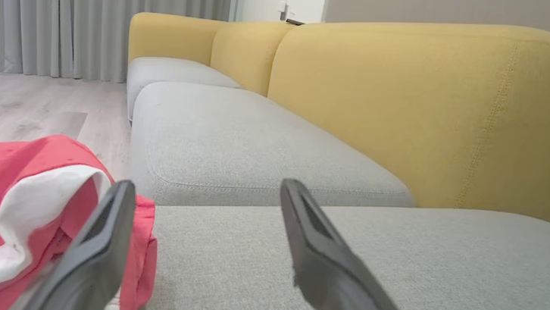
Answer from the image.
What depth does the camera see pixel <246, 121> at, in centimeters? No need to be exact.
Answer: Approx. 97 cm.
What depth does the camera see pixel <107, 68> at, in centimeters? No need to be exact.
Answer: Approx. 331 cm.
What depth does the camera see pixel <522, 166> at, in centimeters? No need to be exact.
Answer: Approx. 82 cm.
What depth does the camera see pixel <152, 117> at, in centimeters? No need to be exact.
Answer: Approx. 97 cm.
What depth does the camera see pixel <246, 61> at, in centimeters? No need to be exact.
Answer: Approx. 200 cm.
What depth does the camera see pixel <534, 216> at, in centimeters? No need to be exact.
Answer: Approx. 88 cm.
